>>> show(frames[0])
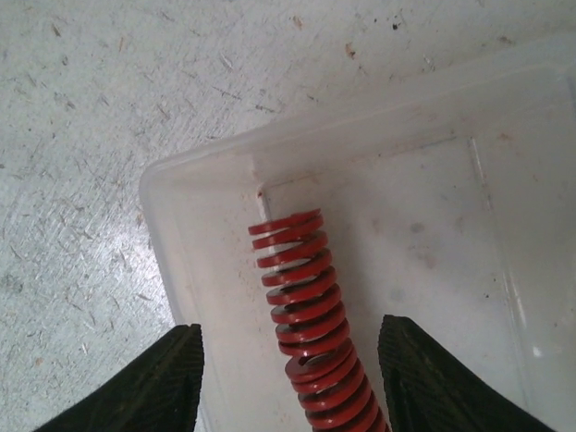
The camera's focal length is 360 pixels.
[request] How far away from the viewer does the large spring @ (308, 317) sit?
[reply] ~131 mm
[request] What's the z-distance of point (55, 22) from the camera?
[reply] ~170 mm
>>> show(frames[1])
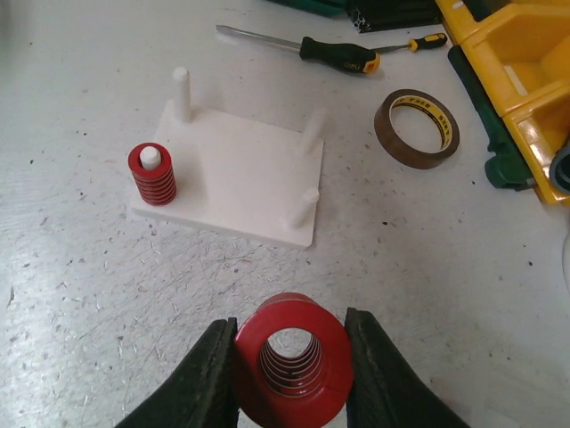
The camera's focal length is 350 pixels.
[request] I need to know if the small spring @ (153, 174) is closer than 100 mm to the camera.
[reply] No
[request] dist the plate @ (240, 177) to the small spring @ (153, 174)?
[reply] ~96 mm
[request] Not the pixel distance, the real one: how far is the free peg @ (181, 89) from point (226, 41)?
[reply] ~143 mm
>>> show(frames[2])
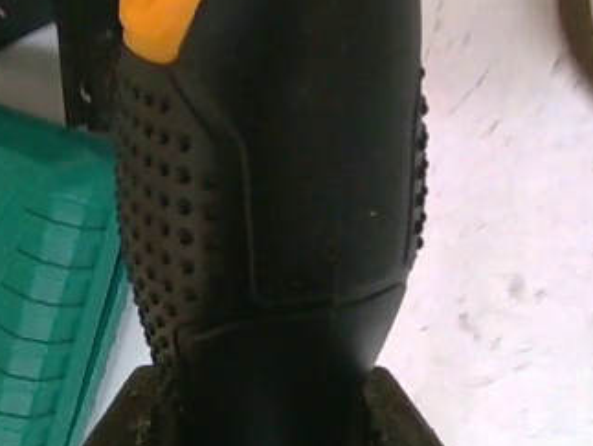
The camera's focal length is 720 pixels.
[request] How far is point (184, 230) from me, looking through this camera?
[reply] ~79 mm
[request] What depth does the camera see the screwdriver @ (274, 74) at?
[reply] ~70 mm
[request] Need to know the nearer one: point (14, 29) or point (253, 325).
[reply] Point (253, 325)
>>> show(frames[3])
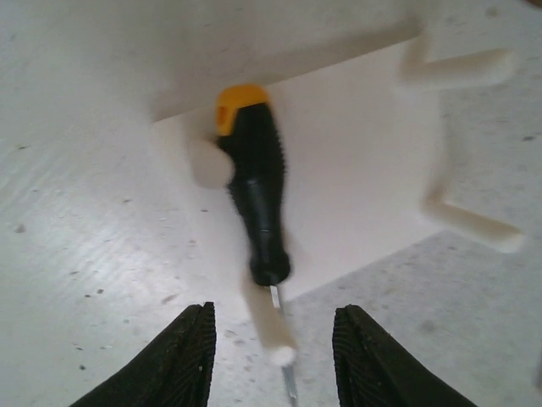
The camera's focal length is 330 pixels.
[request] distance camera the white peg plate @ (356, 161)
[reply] ~193 mm
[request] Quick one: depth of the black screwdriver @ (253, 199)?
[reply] ~147 mm
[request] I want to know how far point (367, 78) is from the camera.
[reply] ~183 mm
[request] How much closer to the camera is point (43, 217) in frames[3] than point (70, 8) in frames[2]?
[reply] 106 mm
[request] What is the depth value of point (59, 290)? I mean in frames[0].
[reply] ~188 mm
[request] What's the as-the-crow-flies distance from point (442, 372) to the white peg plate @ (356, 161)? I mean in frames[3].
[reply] ~209 mm
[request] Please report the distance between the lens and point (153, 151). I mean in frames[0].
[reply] ~168 mm
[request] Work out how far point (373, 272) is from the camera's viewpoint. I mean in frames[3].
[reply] ~229 mm
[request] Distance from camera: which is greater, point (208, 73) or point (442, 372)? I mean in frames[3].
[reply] Point (442, 372)
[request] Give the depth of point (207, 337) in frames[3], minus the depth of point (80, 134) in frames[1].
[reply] -227 mm
